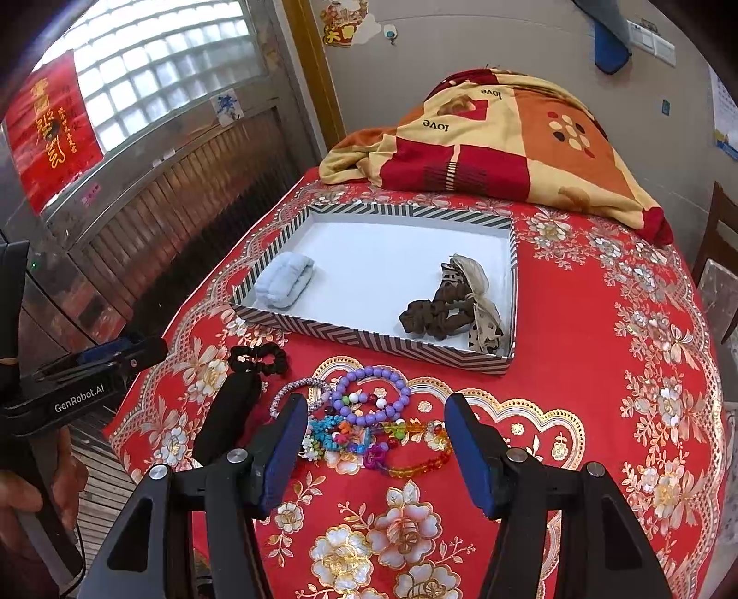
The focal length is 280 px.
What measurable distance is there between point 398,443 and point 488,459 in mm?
173

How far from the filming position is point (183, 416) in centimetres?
28.4

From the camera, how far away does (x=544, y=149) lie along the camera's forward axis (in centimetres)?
39.0

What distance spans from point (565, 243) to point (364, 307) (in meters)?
0.320

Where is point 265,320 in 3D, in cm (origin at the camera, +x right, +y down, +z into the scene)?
(-12.5, -0.8, 32.1)

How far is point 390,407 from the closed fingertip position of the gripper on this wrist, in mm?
117

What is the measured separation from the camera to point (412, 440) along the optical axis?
0.233 metres

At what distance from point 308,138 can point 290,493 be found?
0.897 meters

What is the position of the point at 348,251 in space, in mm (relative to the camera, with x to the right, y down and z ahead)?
(-33, -108, 398)

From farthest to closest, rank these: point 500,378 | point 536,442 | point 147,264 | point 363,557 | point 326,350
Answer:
1. point 147,264
2. point 326,350
3. point 500,378
4. point 536,442
5. point 363,557

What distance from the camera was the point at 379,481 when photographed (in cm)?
21.6

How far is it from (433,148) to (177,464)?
0.660 metres

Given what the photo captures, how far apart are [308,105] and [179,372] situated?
31.21 inches

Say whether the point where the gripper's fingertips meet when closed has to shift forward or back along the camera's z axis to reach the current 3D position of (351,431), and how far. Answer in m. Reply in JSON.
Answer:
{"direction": "forward", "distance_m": 0.107}

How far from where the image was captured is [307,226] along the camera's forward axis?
0.450 metres

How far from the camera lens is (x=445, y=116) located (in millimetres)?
460

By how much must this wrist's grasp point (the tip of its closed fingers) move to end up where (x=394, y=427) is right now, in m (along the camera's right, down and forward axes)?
(0.018, 0.049, 0.102)

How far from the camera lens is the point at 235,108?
0.453 m

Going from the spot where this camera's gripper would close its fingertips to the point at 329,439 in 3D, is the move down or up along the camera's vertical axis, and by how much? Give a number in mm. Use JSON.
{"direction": "down", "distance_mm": 63}

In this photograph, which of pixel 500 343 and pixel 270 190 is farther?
pixel 270 190

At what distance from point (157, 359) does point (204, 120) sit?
0.552 m

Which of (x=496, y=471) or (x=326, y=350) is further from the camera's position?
(x=326, y=350)

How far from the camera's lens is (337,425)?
0.244m

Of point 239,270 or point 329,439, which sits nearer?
point 329,439

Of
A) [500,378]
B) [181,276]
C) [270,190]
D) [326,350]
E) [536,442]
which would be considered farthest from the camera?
[270,190]

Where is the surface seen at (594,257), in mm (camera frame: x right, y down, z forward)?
(331, -102, 317)

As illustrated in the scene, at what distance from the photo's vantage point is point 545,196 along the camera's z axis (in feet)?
1.242
